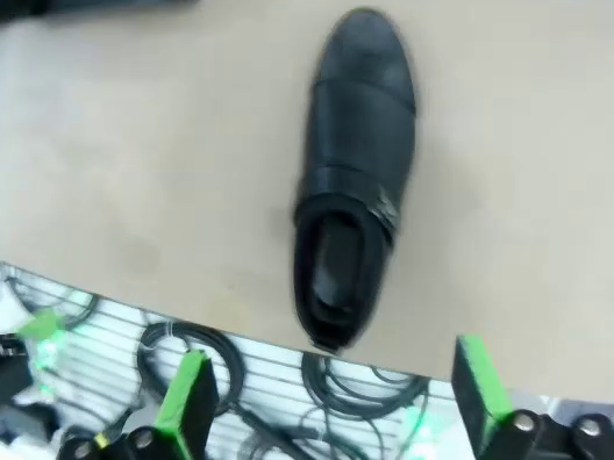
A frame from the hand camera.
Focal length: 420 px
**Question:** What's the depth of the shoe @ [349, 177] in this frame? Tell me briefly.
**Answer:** Close to 0.279 m.

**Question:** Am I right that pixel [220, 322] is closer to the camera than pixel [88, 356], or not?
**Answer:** yes

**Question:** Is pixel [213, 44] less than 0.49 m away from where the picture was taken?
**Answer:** yes

